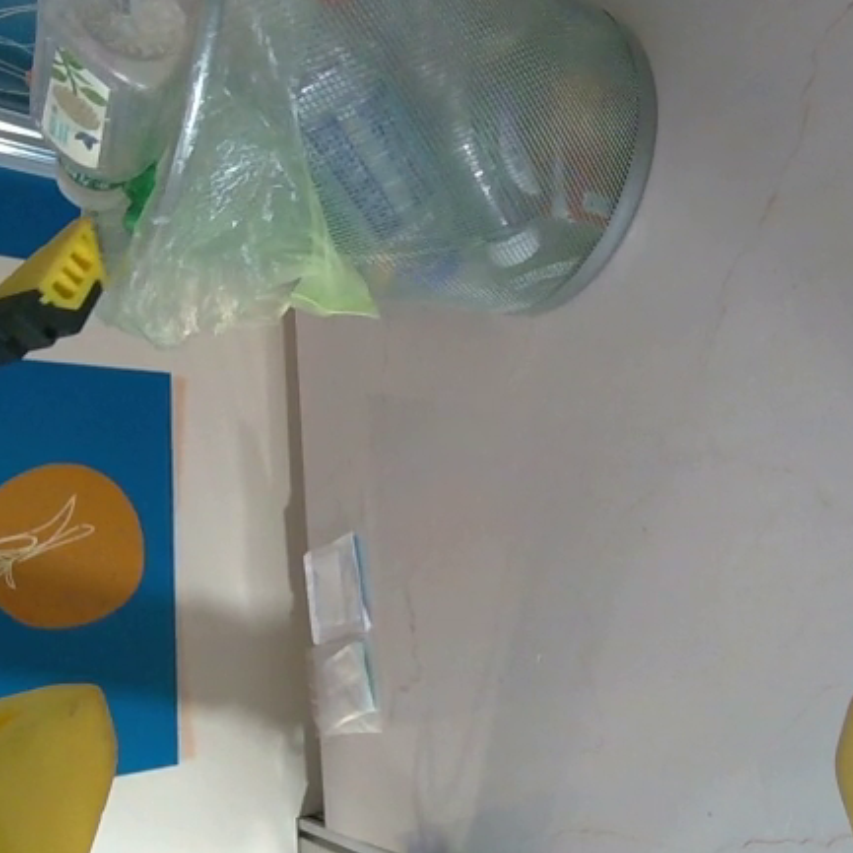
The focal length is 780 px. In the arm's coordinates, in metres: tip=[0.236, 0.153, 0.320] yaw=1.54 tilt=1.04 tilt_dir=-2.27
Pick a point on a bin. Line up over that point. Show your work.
Bin: at (432, 154)
Going straight down, the gripper lands: right of the picture
Error right in the picture ≈ -0.238 m
Error up in the picture ≈ 0.214 m
Picture right, in the arm's axes = (cos(yaw), sin(yaw)) = (cos(1.54), sin(1.54)) = (0.031, 1.000)
Picture up, in the arm's axes = (-sin(yaw), cos(yaw)) = (-1.000, 0.031)
Move = error right * picture right + error up * picture up = -0.238 * (0.031, 1.000) + 0.214 * (-1.000, 0.031) = (-0.221, -0.231) m
Target = tip + move = (0.236, 0.153) + (-0.221, -0.231) = (0.015, -0.078) m
Length of the move = sqrt((-0.221)^2 + (-0.231)^2) = 0.320 m
Already lined up (within 0.02 m)? 0.320 >= 0.02, so no
